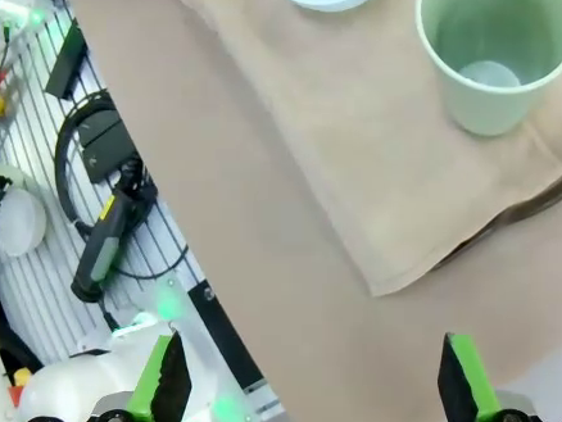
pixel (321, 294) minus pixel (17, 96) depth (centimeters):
-40.0
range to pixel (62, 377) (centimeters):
40.0
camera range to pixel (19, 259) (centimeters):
76.7
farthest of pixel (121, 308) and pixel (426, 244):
pixel (121, 308)
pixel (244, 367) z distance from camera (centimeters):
57.3
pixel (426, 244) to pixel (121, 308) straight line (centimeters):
48.3
